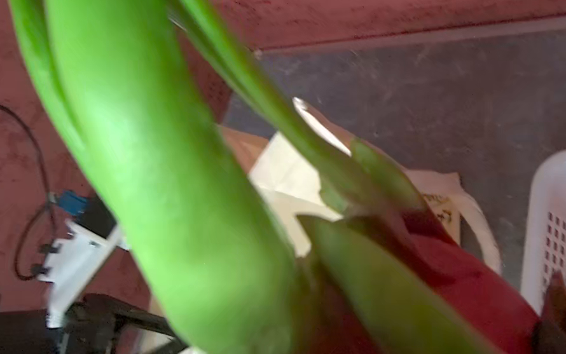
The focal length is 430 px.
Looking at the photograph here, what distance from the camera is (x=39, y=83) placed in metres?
0.07

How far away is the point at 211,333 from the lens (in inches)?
2.82

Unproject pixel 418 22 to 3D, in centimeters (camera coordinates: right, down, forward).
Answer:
(21.2, -22.6, 62.0)

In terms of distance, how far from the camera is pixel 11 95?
720mm

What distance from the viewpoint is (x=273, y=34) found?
2.726ft

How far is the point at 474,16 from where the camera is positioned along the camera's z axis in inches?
21.86

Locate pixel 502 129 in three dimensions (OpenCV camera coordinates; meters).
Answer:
(0.269, -0.053, 0.481)

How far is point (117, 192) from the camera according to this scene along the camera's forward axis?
0.07 m

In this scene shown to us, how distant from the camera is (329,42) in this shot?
78.4cm

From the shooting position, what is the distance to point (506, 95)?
0.49 meters

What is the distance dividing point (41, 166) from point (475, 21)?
0.68 meters

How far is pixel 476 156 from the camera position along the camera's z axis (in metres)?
0.50

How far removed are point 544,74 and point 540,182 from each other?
0.20 m

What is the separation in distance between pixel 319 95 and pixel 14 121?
443mm

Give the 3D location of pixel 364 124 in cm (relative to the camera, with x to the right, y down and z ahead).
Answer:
(12.5, -7.6, 63.9)

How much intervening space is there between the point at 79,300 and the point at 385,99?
1.407 ft
